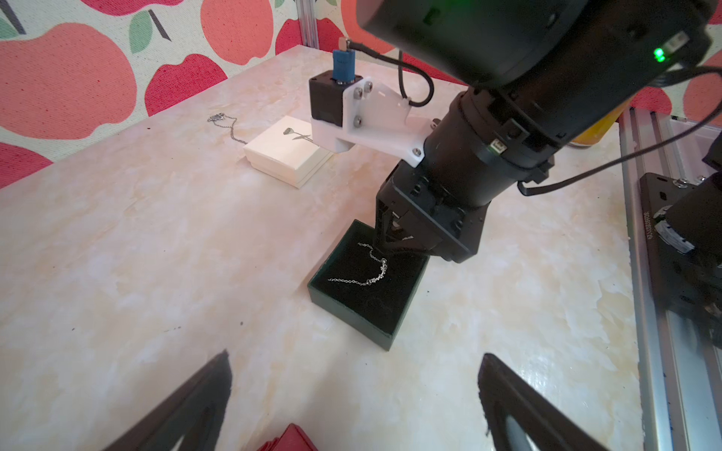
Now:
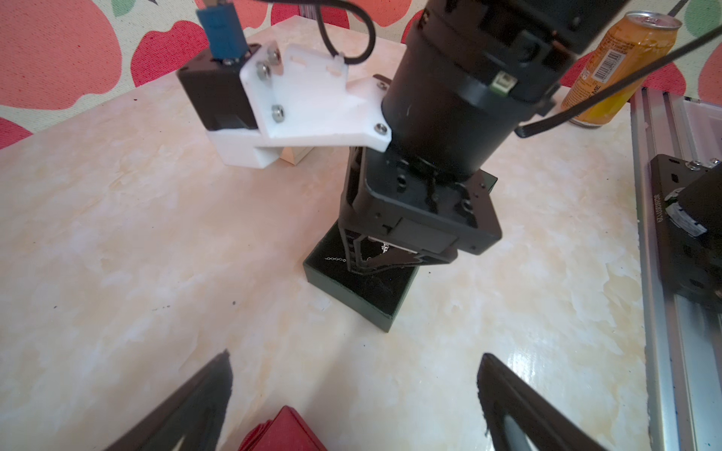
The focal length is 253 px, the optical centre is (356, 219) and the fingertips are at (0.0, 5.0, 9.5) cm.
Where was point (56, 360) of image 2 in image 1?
[73, 381]
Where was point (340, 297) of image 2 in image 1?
[342, 317]
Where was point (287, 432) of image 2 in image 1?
[293, 448]
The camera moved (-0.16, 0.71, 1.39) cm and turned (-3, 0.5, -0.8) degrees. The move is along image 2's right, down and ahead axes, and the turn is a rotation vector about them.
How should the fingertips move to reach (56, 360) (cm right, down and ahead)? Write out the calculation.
In image 1: (73, 381)
Lens distortion: small, but non-square pixels can throw off triangulation
Depth by eye ≈ 18.9 cm
Right of the camera ≈ -22.4 cm
Down from the camera ≈ 9.9 cm
Offset = (right, down, depth) - fingertips = (-22.4, 9.9, 18.9) - (0.0, 5.0, 9.5) = (-22.4, 4.9, 9.4) cm
Would the fingertips close on that exact spot? no
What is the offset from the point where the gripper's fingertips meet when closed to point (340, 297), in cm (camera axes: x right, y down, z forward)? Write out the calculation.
In image 1: (342, 317)
Lens distortion: small
Corrected for the turn = (342, 317) rotated by (3, -0.5, 0.8) degrees = (339, 302)
Disparity in y = 302 - 297 = 5 px, too small to triangulate
Depth by eye ≈ 20.8 cm
Right of the camera ≈ -1.3 cm
Down from the camera ≈ 6.0 cm
Offset = (right, down, depth) - fingertips = (-1.3, 6.0, 20.8) - (0.0, 5.0, 9.5) = (-1.3, 1.0, 11.3) cm
Would the fingertips close on that exact spot? no
